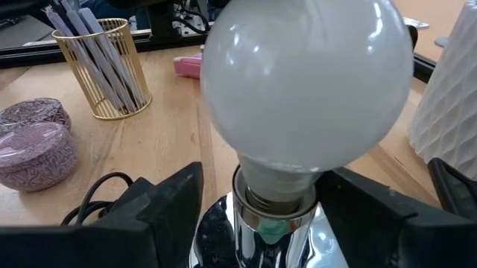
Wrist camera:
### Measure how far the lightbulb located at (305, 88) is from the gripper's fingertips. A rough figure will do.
6 centimeters.

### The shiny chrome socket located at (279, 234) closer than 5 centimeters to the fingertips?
Yes.

